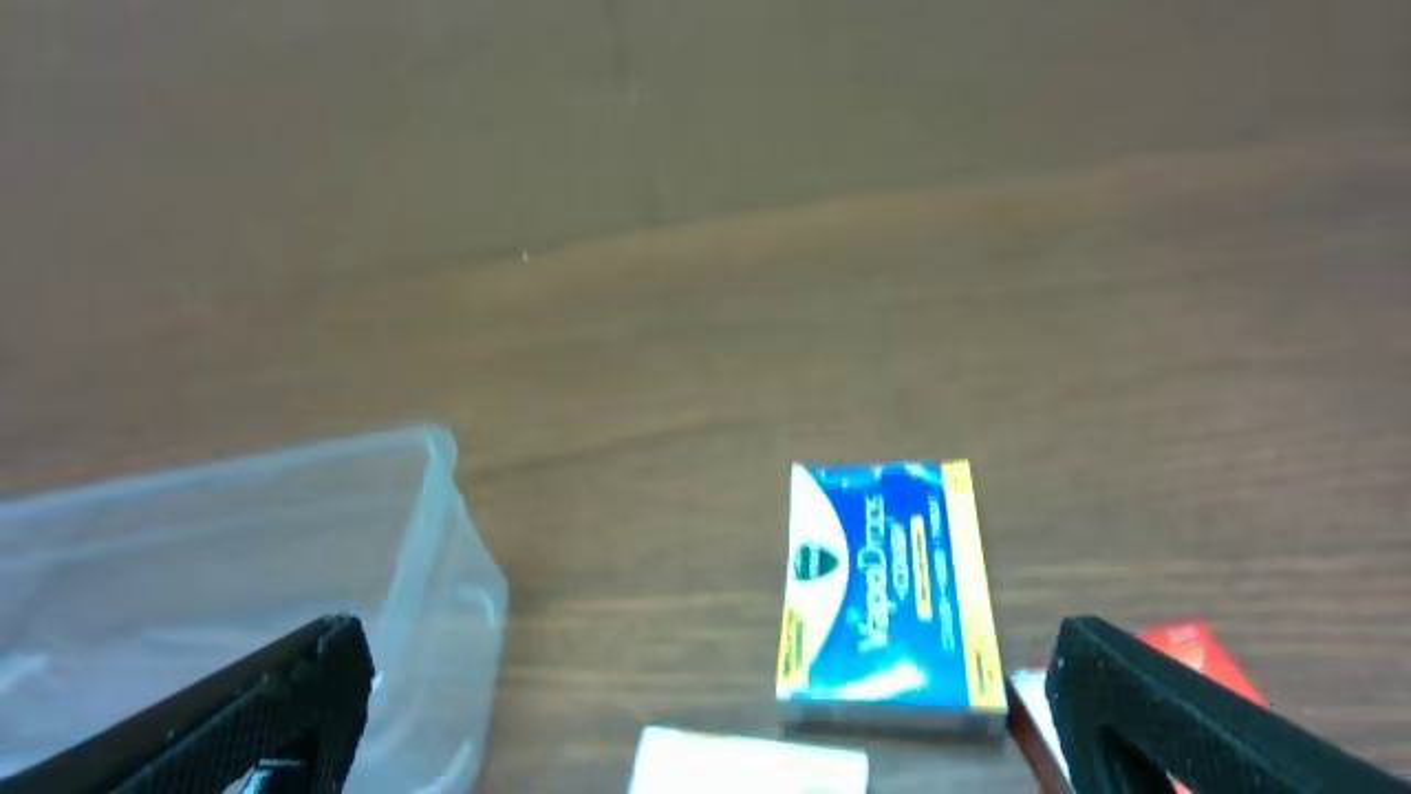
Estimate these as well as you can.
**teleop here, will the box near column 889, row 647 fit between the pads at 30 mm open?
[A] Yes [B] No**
[B] No

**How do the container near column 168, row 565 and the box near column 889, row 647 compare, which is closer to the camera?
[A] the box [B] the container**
[A] the box

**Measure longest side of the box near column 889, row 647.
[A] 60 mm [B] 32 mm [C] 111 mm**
[C] 111 mm

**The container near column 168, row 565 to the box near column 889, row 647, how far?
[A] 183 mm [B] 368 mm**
[B] 368 mm

